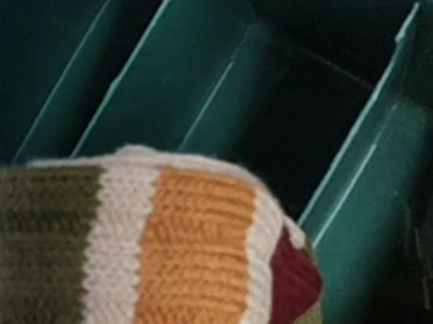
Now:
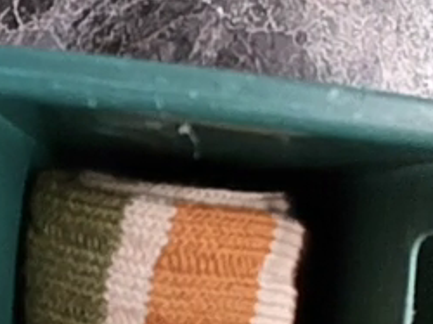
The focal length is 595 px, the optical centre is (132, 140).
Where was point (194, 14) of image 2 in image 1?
out of view
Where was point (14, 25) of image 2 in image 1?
out of view
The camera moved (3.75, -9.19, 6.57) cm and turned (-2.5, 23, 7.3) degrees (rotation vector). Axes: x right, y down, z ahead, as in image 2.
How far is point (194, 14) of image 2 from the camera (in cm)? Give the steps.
Match in image 1: out of view, so can't triangulate
Depth ≈ 14.7 cm
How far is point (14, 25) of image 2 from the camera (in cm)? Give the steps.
Match in image 1: out of view, so can't triangulate
Depth ≈ 14.9 cm
